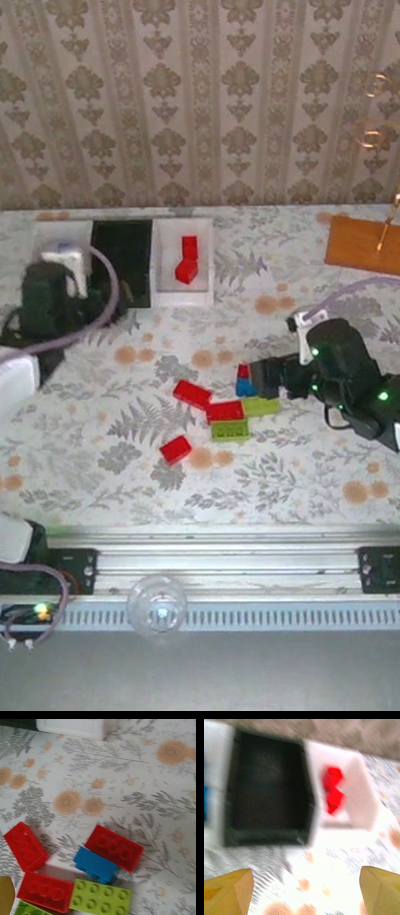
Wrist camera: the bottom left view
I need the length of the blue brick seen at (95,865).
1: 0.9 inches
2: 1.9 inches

2

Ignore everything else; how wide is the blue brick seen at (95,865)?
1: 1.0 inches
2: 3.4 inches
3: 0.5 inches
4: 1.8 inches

1

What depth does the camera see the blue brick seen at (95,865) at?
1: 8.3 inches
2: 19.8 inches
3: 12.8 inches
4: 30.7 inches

1

